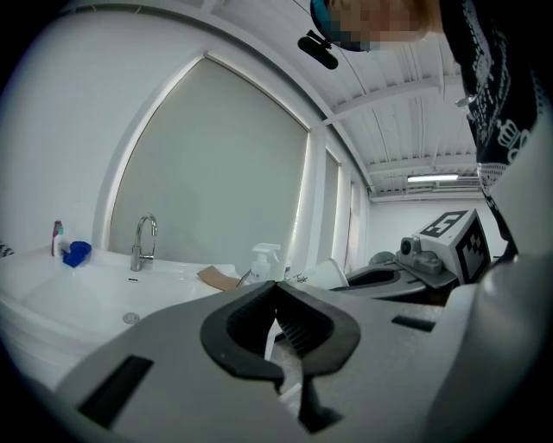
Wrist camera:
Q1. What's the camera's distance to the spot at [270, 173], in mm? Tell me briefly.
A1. The spot at [270, 173] has a depth from the camera of 1213 millimetres.

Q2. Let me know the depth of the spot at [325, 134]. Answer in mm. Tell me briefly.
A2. The spot at [325, 134] sits 1645 millimetres from the camera.

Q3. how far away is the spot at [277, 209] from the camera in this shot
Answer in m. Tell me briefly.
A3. The z-distance from the camera to the spot at [277, 209] is 1.284 metres.

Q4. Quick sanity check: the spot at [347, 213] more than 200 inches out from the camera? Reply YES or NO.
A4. NO.

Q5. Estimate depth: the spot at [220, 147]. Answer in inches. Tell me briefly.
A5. The spot at [220, 147] sits 34.1 inches from the camera.

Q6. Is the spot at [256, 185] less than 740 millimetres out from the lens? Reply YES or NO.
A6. NO.

